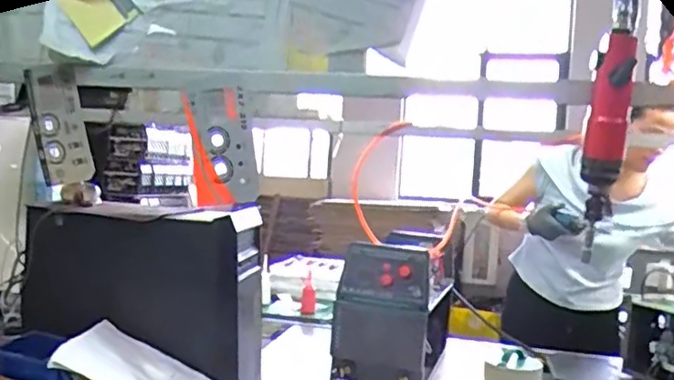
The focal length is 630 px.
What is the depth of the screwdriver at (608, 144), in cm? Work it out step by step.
Edge pixels: (621, 28), (587, 262)
Actual span parallel to the image plane ≈ 23.8 cm
Apparent span = sqrt((621 - 587)^2 + (262 - 28)^2) = 236 px
Depth = focal length * actual span / apparent span = 630 * 23.8 / 236 = 63.5 cm
